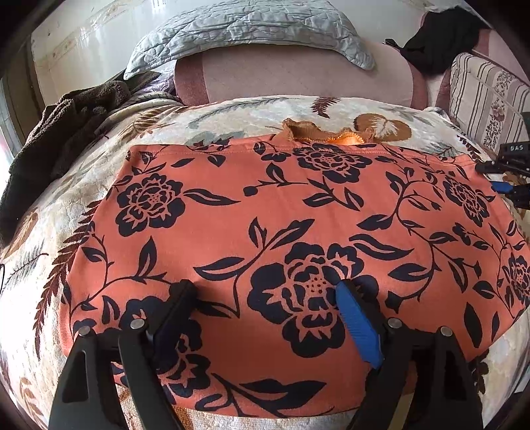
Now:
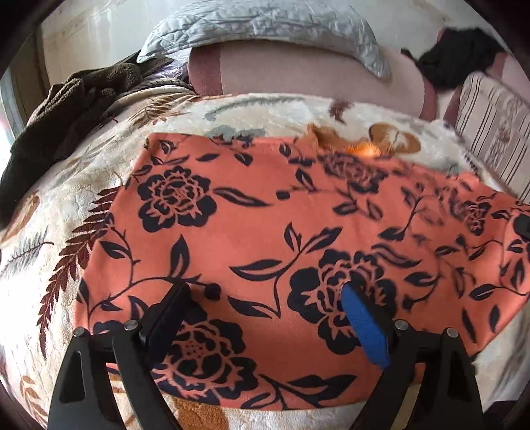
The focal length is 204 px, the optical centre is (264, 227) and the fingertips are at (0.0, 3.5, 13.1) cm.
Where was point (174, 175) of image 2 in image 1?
[151, 182]
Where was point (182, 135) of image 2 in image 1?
[161, 145]
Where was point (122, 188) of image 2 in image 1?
[104, 198]
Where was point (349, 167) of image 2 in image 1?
[326, 157]
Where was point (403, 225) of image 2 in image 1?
[388, 213]
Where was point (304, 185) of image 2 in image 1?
[274, 179]
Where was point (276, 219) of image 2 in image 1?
[242, 215]
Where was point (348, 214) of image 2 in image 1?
[323, 205]
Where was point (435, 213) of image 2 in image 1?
[427, 198]
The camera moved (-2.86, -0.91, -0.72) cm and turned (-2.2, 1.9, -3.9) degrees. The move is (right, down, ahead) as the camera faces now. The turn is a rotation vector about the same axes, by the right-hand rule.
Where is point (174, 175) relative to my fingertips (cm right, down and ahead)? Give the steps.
Same point in image 1: (151, 182)
Lens distortion: too large to triangulate
Estimated depth ≈ 17.5 cm
Right of the camera ≈ -8.5 cm
Down from the camera ≈ -4.9 cm
Offset = (right, down, depth) − fingertips = (-8.5, -4.9, 17.5) − (0.0, 3.5, 13.1) = (-8.5, -8.4, 4.4) cm
Between the fingers? no
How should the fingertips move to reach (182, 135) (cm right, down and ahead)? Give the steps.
Same point in image 1: (161, 145)
Lens distortion: too large to triangulate
Estimated depth ≈ 20.6 cm
Right of the camera ≈ -9.5 cm
Down from the camera ≈ -10.7 cm
Offset = (right, down, depth) − fingertips = (-9.5, -10.7, 20.6) − (0.0, 3.5, 13.1) = (-9.5, -14.2, 7.5) cm
Between the fingers? no
